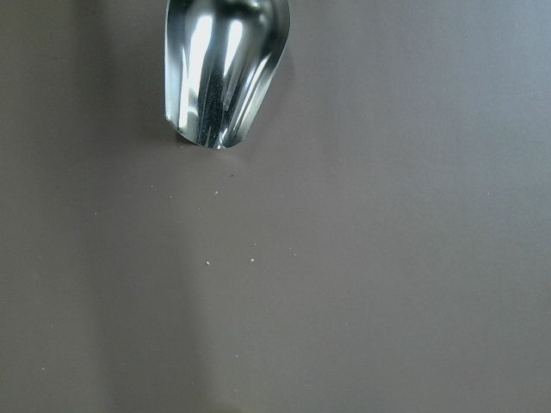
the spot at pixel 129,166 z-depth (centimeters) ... 34.7
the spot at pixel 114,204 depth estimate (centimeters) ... 34.8
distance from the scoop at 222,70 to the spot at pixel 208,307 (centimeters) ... 20.4
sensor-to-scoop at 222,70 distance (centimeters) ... 32.5
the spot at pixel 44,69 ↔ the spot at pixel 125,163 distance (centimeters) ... 10.6
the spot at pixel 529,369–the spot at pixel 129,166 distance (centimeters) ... 40.7
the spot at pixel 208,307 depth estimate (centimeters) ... 35.3
